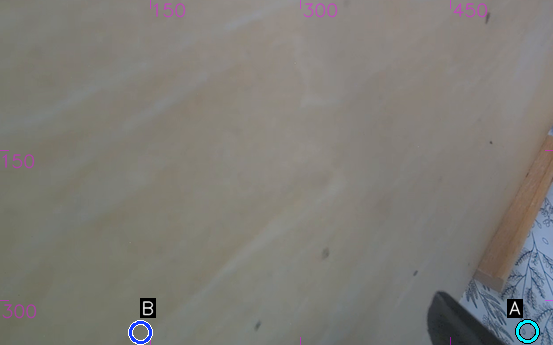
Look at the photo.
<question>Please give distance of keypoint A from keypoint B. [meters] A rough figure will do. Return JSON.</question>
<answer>{"value_m": 0.34}</answer>
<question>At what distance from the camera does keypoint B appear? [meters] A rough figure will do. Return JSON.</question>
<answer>{"value_m": 0.08}</answer>
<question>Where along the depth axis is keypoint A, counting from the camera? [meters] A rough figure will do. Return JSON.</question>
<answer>{"value_m": 0.27}</answer>
